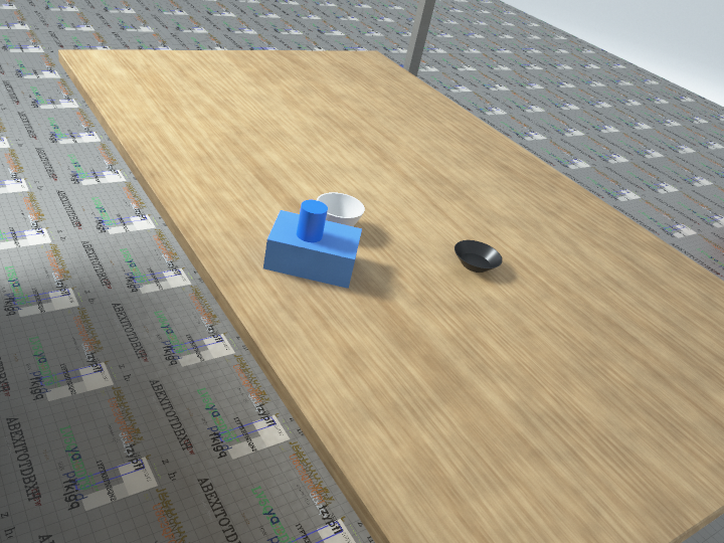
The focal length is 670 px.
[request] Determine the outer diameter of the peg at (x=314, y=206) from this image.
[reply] 4.0 centimetres.
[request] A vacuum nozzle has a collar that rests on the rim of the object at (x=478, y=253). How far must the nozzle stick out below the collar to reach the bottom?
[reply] 1.7 centimetres.
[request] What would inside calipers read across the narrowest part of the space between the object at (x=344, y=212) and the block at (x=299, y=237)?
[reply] 3.4 centimetres.
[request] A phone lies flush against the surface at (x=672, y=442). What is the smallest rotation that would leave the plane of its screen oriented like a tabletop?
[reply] 0 deg.
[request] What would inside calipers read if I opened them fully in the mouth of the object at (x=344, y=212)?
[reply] 7.7 centimetres.
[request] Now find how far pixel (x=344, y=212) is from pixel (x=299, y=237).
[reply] 18.3 centimetres.
